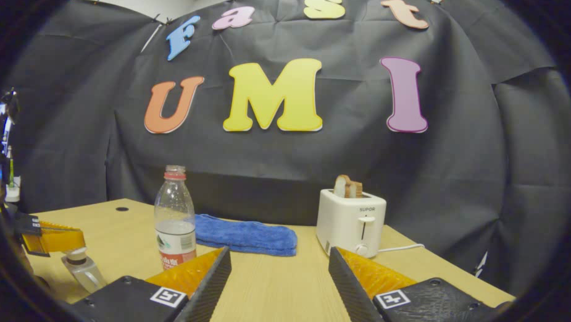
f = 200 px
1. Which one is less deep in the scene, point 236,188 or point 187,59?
Point 236,188.
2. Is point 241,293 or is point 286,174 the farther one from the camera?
Point 286,174.
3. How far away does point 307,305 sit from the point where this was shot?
22.9 centimeters.
